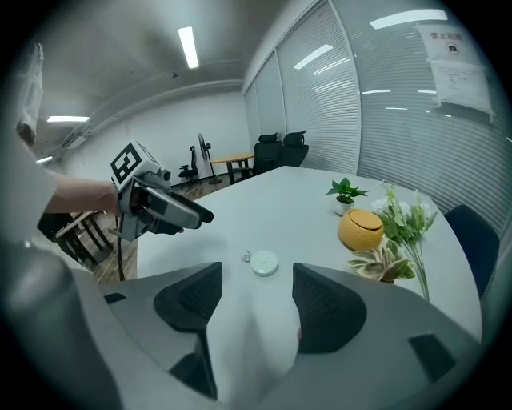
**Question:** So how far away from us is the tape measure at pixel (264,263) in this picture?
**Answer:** 212 mm or so.

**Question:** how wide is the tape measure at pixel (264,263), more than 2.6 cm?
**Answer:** yes

